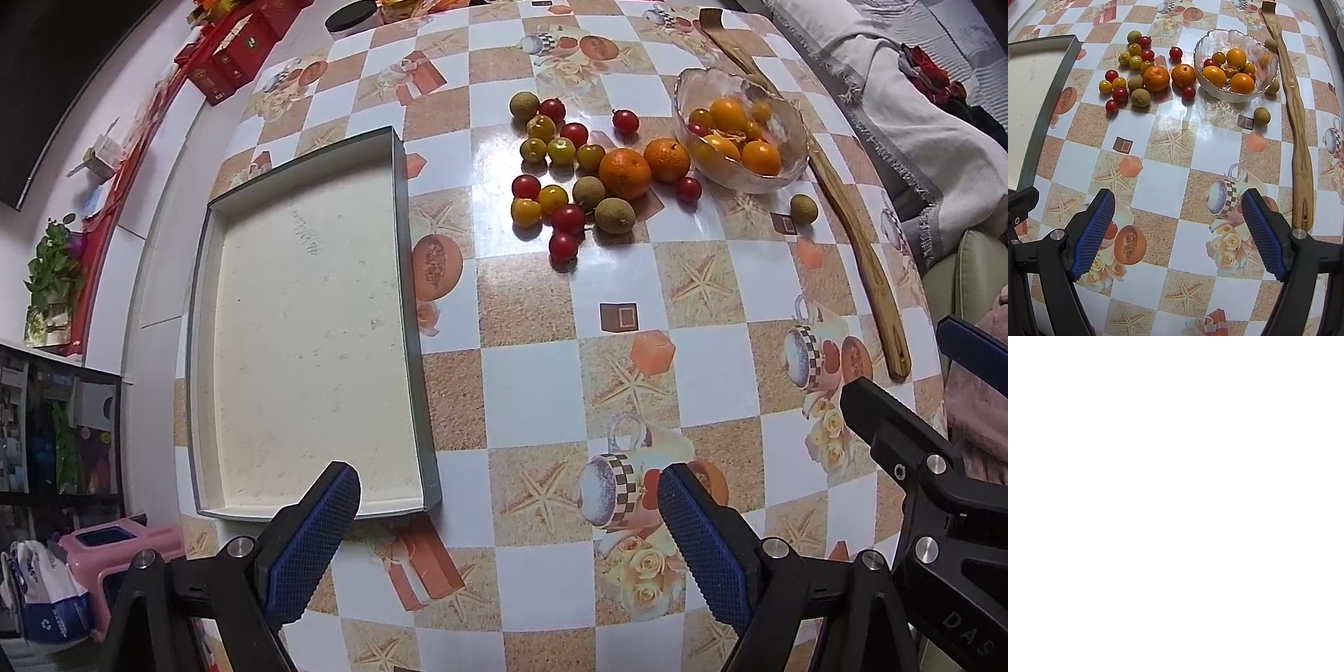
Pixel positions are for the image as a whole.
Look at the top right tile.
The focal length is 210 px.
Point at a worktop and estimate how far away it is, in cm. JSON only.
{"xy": [1183, 144], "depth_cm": 28.7}
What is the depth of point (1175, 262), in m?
0.230
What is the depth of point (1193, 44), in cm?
35.4
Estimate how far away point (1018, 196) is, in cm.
10.8
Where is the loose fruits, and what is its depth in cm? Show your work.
Pixel: (1146, 73)
Edges: (1142, 78), (1169, 78)
Apparent size = 1169 - 1142 = 27 px
Real size ≈ 3.9 cm
Depth = focal length × real size / apparent size = 210 × 3.9 / 27 = 30.3 cm
